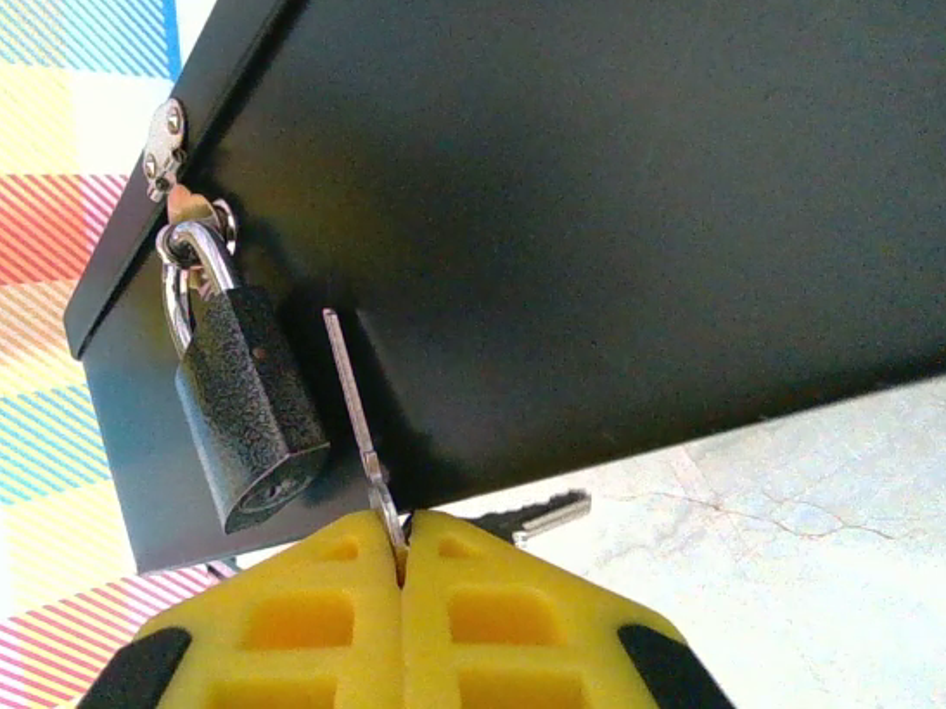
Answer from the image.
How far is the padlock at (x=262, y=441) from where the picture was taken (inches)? 3.8 inches.
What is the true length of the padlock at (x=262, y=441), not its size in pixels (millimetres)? 50 millimetres.
